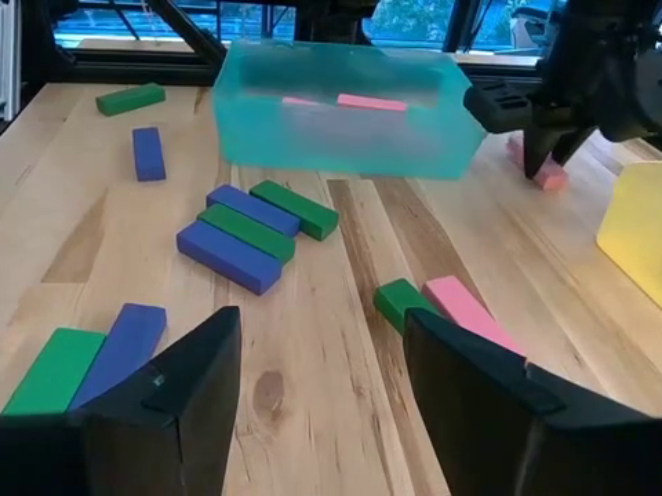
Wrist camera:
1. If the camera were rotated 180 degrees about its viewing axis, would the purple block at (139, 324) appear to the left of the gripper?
No.
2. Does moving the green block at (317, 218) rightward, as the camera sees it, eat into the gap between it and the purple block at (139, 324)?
No.
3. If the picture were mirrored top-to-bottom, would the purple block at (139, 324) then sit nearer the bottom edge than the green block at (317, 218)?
No.
